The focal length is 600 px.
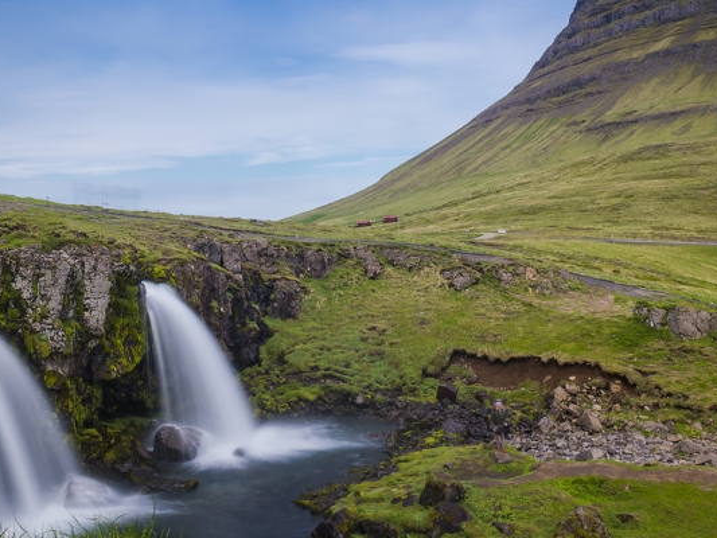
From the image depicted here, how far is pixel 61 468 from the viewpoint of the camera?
2862 cm

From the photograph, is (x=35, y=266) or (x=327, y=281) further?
(x=327, y=281)

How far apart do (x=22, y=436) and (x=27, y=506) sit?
3.22 metres

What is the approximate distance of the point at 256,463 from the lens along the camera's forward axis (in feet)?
108

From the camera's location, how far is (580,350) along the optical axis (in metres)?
42.6

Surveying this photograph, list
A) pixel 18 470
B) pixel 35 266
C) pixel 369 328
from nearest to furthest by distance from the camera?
1. pixel 18 470
2. pixel 35 266
3. pixel 369 328

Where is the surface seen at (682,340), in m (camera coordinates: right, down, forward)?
(22.02, 4.89, 40.44)

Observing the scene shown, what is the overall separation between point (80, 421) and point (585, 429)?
87.2 feet

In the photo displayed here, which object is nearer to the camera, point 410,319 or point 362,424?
point 362,424

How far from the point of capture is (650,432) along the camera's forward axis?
31.3 m

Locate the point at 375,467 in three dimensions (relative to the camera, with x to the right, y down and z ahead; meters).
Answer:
(0.90, 10.04, 30.50)

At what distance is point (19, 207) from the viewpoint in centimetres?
5664

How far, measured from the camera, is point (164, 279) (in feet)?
137

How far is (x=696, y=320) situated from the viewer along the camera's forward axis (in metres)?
40.9

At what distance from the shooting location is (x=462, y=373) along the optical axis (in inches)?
1739

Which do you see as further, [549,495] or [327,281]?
[327,281]

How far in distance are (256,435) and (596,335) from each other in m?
25.3

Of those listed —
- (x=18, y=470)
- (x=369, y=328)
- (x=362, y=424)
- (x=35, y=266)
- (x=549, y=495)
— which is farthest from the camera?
(x=369, y=328)

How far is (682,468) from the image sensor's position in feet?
79.6

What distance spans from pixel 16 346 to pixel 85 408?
4941 mm

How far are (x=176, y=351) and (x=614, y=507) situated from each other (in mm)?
28196

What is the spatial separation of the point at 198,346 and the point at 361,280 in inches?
915

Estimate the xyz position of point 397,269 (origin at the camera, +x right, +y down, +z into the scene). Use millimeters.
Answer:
(4135, 80, 63328)
